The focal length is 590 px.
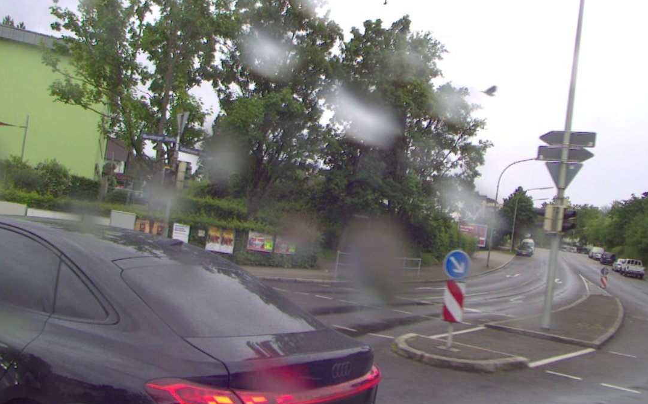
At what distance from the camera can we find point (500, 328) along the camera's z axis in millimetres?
13446

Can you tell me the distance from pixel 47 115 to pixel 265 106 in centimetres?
2023

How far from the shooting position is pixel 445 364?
8.50 m

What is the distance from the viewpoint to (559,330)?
14062mm

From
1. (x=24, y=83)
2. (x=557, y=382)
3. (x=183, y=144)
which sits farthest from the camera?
(x=24, y=83)

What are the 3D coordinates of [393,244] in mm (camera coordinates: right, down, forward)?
(4584, 2767, 39133)

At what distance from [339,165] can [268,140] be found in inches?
297

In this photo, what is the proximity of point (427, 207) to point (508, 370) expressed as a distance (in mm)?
26953

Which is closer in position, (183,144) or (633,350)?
(633,350)

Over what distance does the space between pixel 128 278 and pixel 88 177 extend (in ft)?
125

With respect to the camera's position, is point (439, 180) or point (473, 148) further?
point (439, 180)

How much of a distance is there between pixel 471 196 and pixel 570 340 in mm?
24638

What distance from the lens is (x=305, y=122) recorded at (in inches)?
1132

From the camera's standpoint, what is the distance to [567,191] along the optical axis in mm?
13956

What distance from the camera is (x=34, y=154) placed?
37.0m

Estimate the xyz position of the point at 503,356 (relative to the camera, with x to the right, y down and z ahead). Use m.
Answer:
(2.76, 2.30, 9.08)

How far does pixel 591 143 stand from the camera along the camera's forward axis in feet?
45.8

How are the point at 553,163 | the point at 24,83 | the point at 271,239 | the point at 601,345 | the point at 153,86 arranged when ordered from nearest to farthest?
the point at 601,345 → the point at 553,163 → the point at 271,239 → the point at 153,86 → the point at 24,83

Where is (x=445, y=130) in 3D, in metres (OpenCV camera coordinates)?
(8.45, -4.74, 41.80)

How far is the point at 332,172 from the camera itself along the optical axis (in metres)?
32.2

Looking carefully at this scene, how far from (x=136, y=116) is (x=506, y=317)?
45.5ft

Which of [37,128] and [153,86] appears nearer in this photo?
[153,86]

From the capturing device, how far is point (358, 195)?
31856 millimetres
